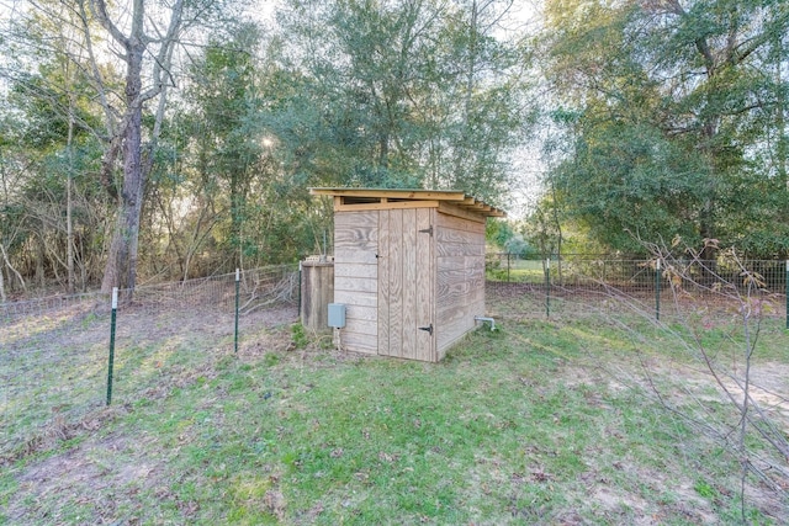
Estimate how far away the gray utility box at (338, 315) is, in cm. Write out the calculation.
Endpoints: (337, 303), (337, 328)
Real size ≈ 30.1 cm
Size in pixels = 328 - 303 = 25 px
Focal length ≈ 350 px
Distance from the camera = focal length * real size / size in pixels = 350 * 30.1 / 25 = 421.4 cm
